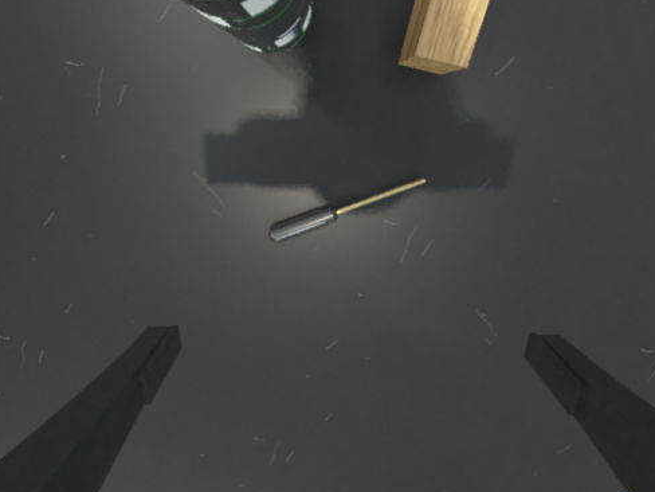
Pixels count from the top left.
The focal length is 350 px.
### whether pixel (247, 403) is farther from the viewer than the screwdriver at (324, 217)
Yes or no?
Yes

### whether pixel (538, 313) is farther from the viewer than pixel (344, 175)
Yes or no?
Yes

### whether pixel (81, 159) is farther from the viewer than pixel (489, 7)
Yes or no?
Yes

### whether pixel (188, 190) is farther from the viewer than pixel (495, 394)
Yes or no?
No

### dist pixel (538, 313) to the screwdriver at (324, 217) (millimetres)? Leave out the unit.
193

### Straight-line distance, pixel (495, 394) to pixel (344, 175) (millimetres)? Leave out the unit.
237

